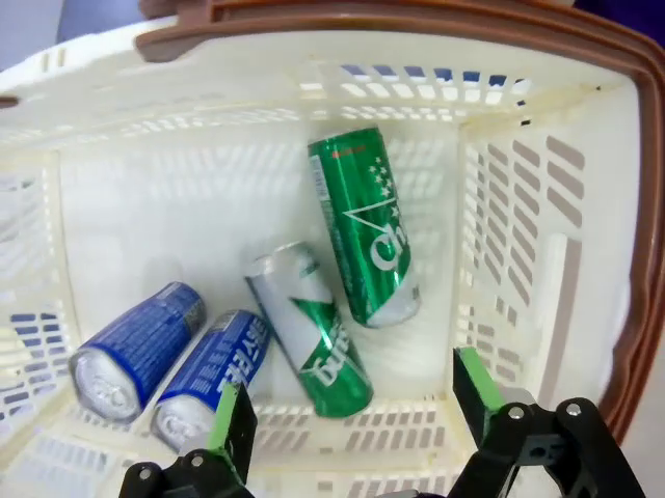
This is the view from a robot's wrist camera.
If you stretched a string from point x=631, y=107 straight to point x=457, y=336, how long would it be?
231 millimeters
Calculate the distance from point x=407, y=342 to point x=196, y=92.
246 millimeters
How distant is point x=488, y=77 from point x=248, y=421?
153 millimeters
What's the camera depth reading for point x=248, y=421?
127 millimeters
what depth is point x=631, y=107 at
84 millimeters
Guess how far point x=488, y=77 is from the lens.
118 millimeters
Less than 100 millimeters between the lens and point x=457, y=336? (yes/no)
no
